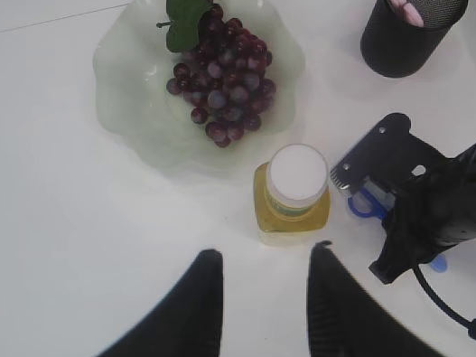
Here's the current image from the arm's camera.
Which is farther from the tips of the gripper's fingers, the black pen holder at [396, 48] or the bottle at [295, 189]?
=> black pen holder
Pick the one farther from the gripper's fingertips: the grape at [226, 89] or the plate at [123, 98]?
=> plate
